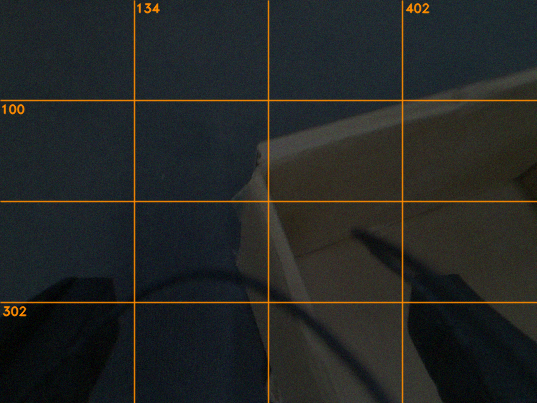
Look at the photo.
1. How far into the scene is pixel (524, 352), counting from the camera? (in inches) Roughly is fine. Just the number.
3
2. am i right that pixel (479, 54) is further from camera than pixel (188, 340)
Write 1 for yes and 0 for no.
1
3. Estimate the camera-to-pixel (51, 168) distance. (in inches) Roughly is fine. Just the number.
17
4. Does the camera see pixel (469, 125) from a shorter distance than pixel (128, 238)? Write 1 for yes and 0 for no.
1
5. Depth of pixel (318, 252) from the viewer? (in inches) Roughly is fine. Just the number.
16
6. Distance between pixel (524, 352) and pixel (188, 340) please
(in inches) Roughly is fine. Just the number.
13
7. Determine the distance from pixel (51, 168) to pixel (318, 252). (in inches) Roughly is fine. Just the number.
11
